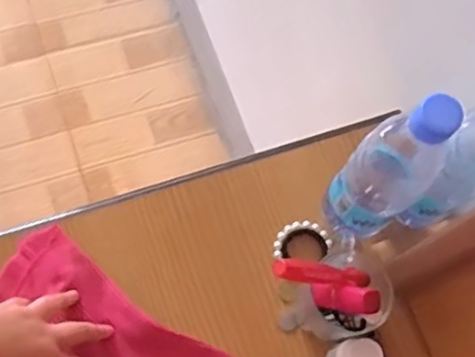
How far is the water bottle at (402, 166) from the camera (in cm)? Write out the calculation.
Opposite edges: (455, 98), (335, 232)
True span ≈ 15.3 cm
Span in the image = √((455 - 335)² + (232 - 98)²) = 180 px
Focal length ≈ 630 px
Depth = focal length × true span / span in the image = 630 × 15.3 / 180 = 53.5 cm
